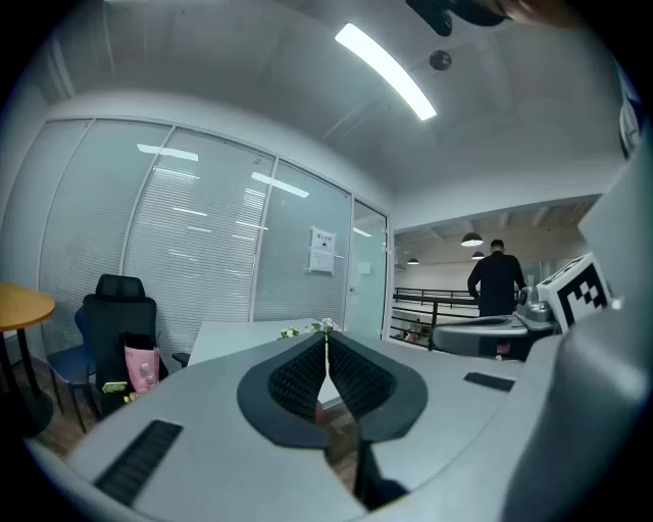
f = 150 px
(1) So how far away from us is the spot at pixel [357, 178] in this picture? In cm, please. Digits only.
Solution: 214.5
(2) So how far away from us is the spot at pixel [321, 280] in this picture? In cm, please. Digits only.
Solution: 165.8
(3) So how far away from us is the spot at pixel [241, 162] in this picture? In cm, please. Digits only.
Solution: 119.7
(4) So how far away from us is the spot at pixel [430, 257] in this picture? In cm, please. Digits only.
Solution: 417.3
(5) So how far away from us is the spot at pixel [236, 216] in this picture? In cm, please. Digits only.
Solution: 117.3
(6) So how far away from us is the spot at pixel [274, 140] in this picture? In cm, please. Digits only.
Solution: 139.9
